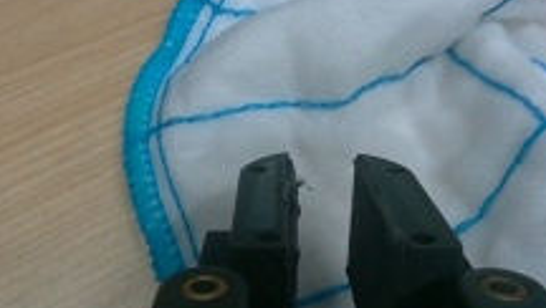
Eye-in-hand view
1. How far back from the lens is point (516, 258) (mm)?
Around 100 millimeters
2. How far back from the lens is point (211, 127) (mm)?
Around 136 millimeters
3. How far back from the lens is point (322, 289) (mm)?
Around 101 millimeters
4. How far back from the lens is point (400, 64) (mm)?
Around 144 millimeters
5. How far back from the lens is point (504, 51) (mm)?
Around 140 millimeters
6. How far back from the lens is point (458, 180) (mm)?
Around 116 millimeters
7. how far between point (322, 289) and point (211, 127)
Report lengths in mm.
Around 53 millimeters
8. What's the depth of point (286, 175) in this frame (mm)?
Around 97 millimeters
